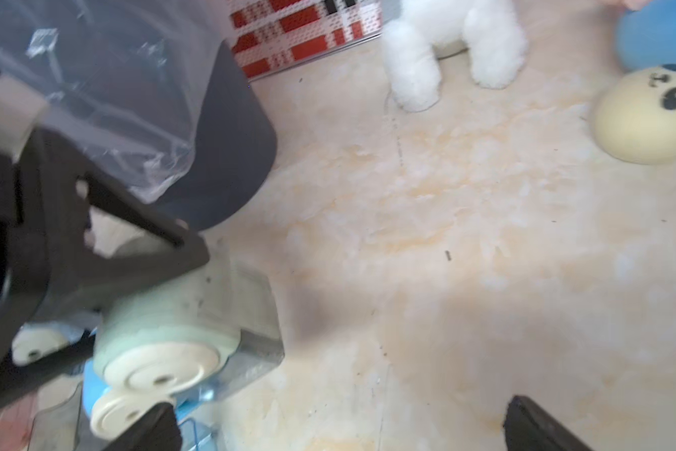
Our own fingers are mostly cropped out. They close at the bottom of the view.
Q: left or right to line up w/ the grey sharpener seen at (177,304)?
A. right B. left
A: B.
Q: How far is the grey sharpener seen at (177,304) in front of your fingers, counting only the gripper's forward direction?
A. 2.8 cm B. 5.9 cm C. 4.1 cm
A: B.
